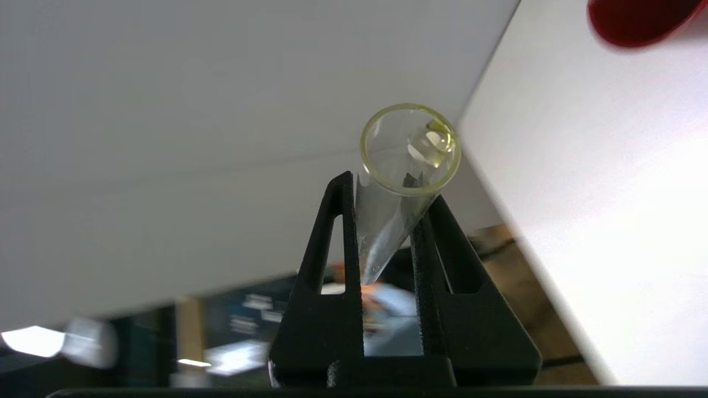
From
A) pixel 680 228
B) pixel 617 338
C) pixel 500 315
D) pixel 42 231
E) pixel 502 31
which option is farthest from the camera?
pixel 42 231

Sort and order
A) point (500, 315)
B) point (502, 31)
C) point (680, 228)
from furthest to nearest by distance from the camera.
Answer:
point (502, 31), point (680, 228), point (500, 315)

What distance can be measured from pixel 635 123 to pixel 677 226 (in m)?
0.100

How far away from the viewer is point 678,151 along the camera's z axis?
0.304 meters

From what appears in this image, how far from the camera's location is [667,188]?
0.315 m

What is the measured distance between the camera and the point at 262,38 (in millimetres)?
385

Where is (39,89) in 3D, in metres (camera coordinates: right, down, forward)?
(-0.323, -0.111, 0.367)

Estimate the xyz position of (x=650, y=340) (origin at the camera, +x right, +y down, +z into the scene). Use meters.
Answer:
(0.299, 0.143, 0.352)

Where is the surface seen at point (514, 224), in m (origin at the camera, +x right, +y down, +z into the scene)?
(0.236, 0.041, 0.511)

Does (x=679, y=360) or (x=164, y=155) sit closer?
(x=679, y=360)

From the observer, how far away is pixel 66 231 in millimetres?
546

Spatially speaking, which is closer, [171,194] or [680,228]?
[680,228]

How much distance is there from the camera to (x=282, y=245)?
31.22 inches

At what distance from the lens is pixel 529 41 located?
1.423 feet

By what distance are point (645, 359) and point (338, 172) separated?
1.535ft

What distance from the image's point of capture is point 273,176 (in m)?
0.585

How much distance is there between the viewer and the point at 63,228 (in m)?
0.537

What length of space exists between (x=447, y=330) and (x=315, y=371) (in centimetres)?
2.7

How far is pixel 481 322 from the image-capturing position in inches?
2.90

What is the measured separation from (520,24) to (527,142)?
0.148 meters

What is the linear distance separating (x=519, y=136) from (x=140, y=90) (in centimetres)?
47.0

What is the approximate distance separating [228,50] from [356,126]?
21.9cm
